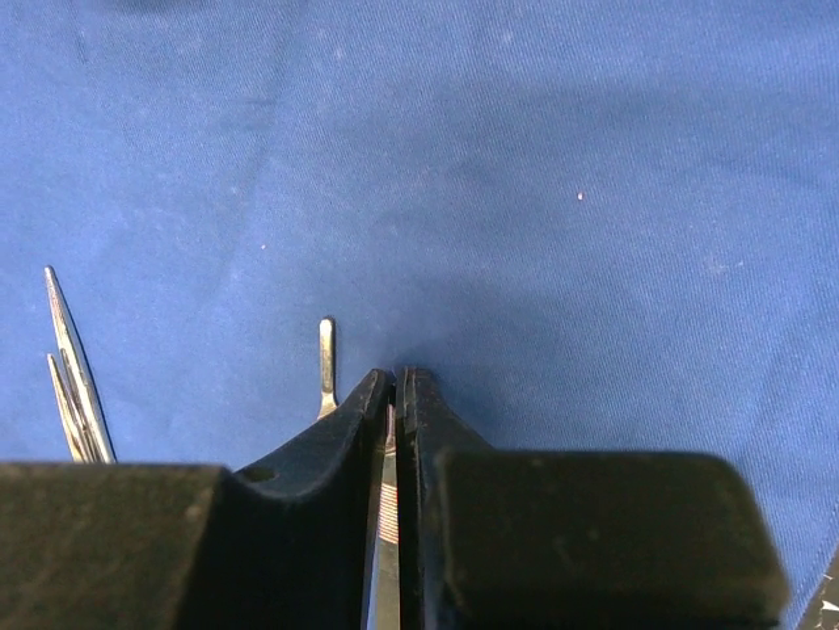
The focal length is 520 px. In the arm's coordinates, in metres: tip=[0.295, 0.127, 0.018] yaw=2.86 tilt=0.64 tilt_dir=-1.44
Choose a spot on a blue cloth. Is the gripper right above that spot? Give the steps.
Blue cloth: at (564, 206)
Going straight down, the gripper lands at: (392, 378)
Error right in the image ≈ 0.043 m
Error up in the image ≈ 0.051 m
Image right, in the arm's axes = (cos(yaw), sin(yaw)) = (cos(2.86), sin(2.86)) = (-0.961, 0.278)
Image up, in the arm's axes = (-sin(yaw), cos(yaw)) = (-0.278, -0.961)
Move = error right · image right + error up · image up = 0.043 · (-0.961, 0.278) + 0.051 · (-0.278, -0.961) = (-0.056, -0.037) m
Goal = tip + move = (0.295, 0.127) + (-0.056, -0.037) = (0.239, 0.090) m
Distance to move = √((-0.056)² + (-0.037)²) = 0.067 m
Lined up (within 0.02 m)? 0.067 ≥ 0.02, so no
